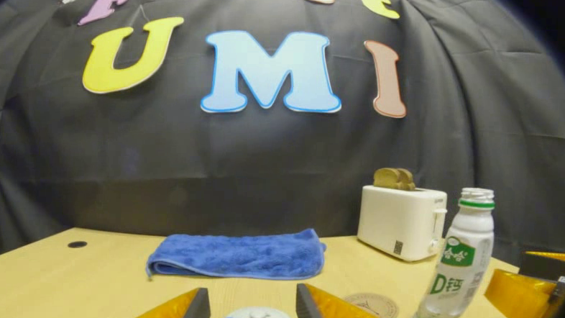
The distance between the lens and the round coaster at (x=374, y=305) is 24 centimetres.
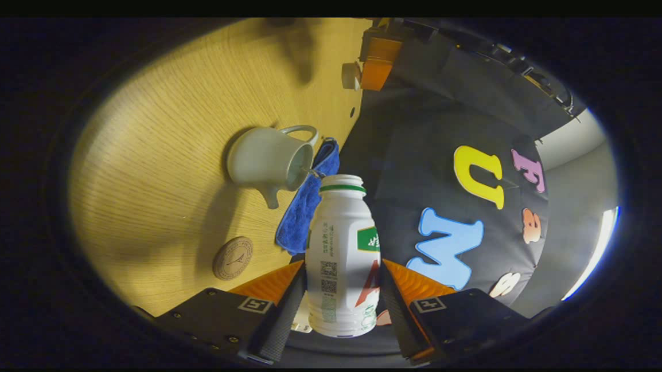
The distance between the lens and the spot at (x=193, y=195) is 12 centimetres.
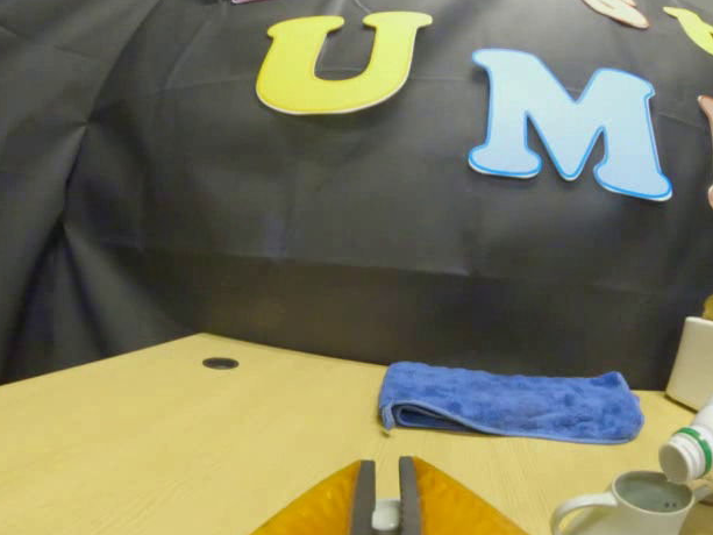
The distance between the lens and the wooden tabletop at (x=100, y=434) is 26 centimetres.
